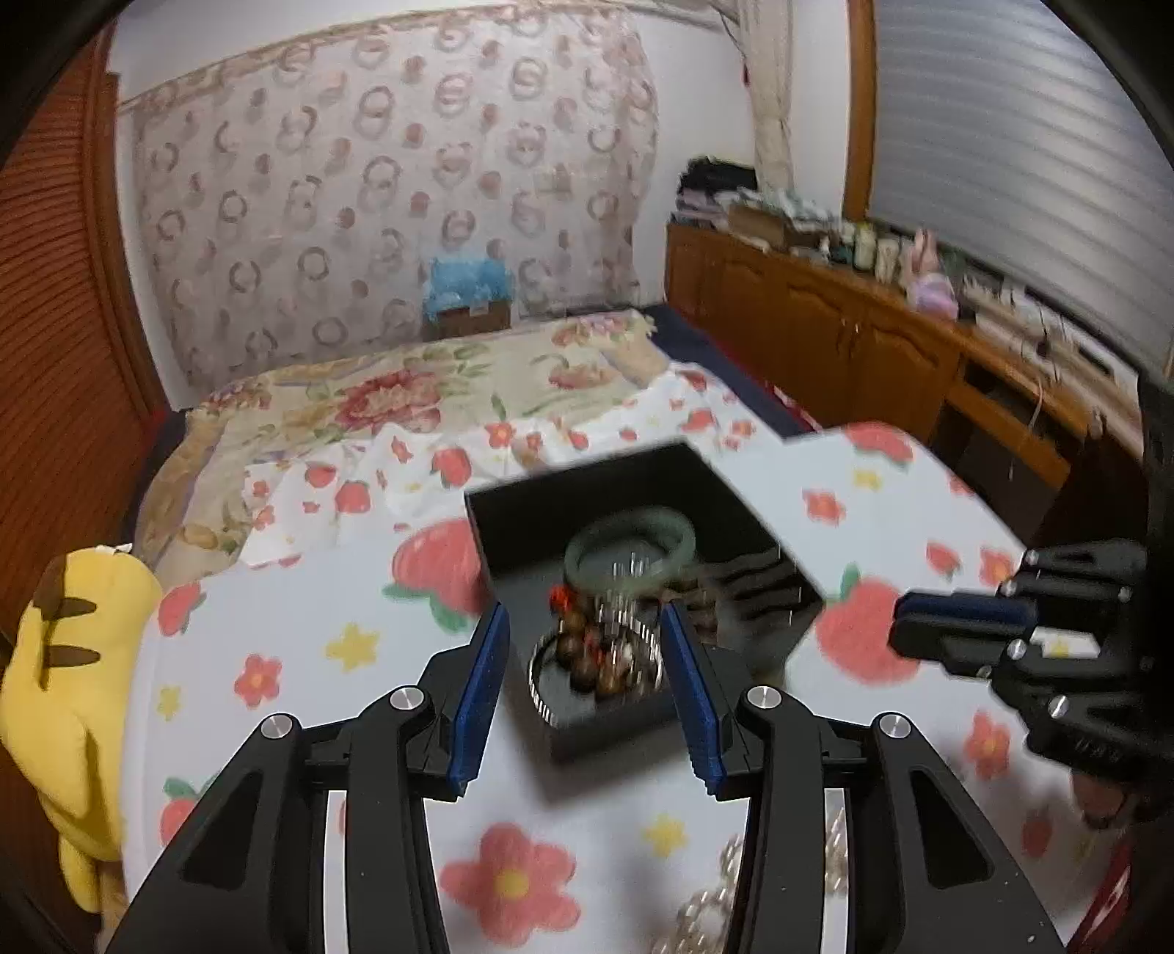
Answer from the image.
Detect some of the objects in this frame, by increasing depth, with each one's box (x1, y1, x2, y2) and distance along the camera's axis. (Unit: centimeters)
black open box: [466, 441, 822, 761], 24.1 cm
green jade bangle: [564, 507, 696, 597], 25.2 cm
pink figurine: [903, 230, 958, 319], 95.8 cm
wooden cabinet: [847, 308, 960, 443], 106.2 cm
cardboard box: [727, 203, 830, 252], 132.6 cm
cardboard box: [424, 299, 511, 341], 168.3 cm
blue plastic bag: [423, 258, 513, 321], 169.6 cm

